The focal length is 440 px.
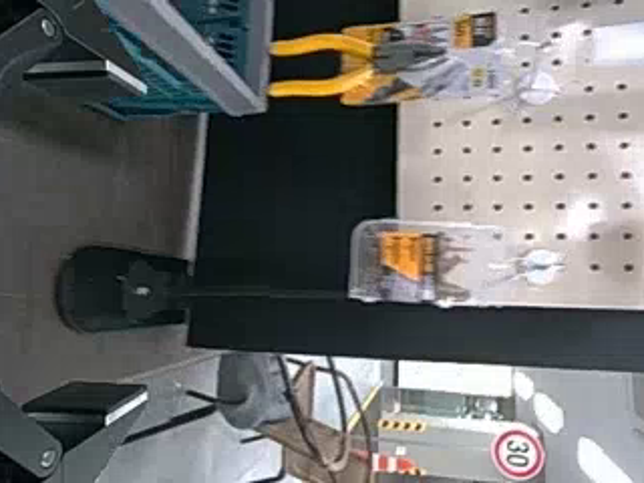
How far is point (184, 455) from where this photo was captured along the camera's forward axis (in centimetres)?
187.4

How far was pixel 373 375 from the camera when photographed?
12.463 feet

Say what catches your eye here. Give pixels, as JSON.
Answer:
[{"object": "clear packet", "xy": [425, 262]}]

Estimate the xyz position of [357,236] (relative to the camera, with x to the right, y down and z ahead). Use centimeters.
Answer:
(2.9, -0.4, 35.9)

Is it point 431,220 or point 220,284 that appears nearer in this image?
point 431,220

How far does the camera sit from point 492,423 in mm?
3346

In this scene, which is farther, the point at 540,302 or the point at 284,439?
the point at 284,439

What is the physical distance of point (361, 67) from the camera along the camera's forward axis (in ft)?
1.254

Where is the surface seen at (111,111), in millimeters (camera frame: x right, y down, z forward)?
(-200, -124, 427)

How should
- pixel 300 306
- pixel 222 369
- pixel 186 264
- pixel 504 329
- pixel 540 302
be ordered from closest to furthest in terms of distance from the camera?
pixel 540 302 < pixel 504 329 < pixel 300 306 < pixel 186 264 < pixel 222 369

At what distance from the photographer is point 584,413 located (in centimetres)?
314.3

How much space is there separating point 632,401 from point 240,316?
3616 millimetres

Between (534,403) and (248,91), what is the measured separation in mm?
3612

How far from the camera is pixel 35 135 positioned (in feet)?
1.191

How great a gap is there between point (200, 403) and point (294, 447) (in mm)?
751

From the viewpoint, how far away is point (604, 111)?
1.327 ft

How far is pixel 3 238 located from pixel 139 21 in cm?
20.0

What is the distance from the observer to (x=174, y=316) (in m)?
0.546
